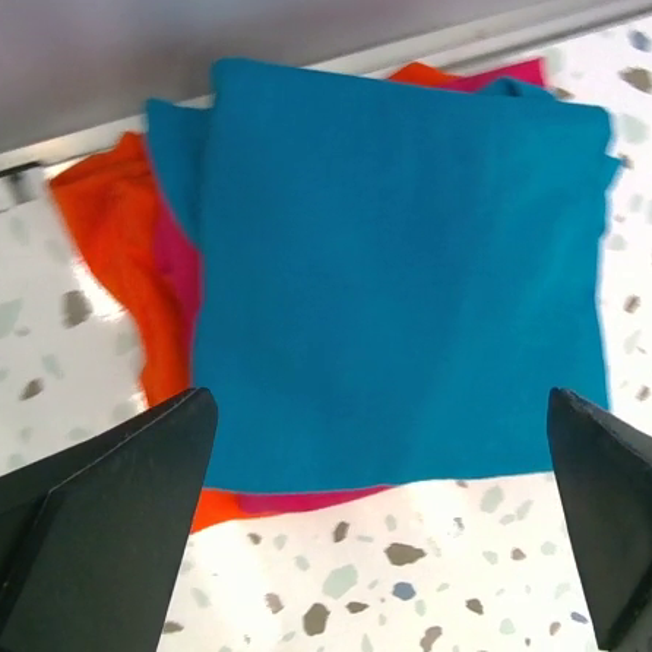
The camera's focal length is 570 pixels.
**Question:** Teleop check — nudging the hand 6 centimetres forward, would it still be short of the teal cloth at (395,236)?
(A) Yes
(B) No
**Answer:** A

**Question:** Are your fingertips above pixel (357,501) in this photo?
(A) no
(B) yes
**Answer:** B

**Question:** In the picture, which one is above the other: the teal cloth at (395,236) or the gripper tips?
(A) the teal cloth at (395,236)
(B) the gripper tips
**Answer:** A

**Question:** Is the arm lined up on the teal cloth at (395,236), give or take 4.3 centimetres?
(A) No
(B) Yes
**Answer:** A

